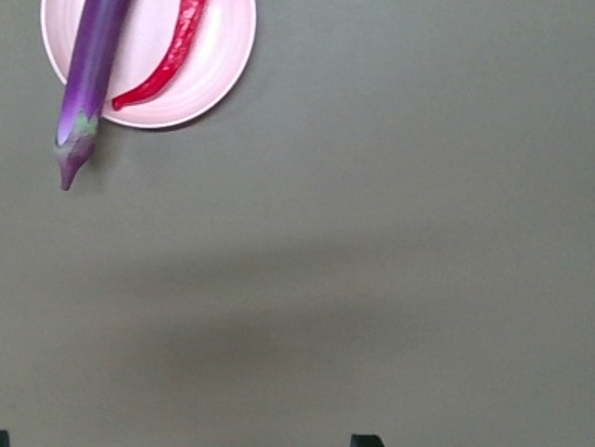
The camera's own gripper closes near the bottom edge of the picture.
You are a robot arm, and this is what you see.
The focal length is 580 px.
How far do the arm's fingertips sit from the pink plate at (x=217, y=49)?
About 444 mm

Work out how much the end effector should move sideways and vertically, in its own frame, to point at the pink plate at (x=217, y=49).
Right: 9 mm and up: 195 mm

